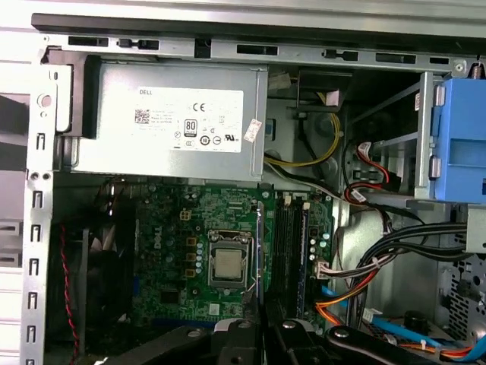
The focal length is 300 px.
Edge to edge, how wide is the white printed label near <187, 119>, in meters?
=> 0.04 m
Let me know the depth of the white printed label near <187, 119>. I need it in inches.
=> 8 in
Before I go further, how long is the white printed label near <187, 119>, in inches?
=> 3 in
